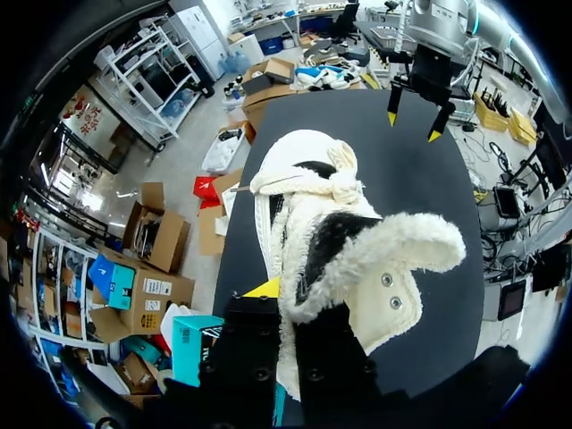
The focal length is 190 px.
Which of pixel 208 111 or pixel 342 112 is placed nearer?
pixel 342 112

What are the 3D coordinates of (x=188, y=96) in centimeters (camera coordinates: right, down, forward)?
(-167.2, -192.2, 242.5)

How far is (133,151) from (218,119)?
8.071 feet

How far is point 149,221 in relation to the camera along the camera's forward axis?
1.410m

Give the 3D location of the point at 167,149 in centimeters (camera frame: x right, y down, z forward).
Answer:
(-186.8, -94.5, 240.3)

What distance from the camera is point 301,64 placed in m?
1.150

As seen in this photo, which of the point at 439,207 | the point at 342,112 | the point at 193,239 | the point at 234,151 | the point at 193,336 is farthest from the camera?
the point at 193,239

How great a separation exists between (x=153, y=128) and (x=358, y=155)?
318.4 centimetres

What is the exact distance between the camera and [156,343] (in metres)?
0.924

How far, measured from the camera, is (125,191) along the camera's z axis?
2416 mm

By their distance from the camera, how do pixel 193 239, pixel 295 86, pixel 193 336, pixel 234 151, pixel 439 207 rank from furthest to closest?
pixel 193 239 → pixel 234 151 → pixel 295 86 → pixel 439 207 → pixel 193 336

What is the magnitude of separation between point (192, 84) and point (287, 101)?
9.865 feet

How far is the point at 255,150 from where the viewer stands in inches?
23.88

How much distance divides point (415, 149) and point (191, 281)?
1650 mm

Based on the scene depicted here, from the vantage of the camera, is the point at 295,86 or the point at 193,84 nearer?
the point at 295,86

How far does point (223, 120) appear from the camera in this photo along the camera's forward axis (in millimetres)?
2153

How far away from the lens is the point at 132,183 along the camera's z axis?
7.919ft

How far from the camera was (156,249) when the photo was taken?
46.74 inches

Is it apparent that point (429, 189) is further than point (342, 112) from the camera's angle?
No

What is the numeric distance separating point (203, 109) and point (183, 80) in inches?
26.82

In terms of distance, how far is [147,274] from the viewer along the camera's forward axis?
93.3cm

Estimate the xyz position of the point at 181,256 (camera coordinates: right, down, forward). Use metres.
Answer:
(-0.969, 0.426, 1.502)

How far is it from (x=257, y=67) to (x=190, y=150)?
1.403 m
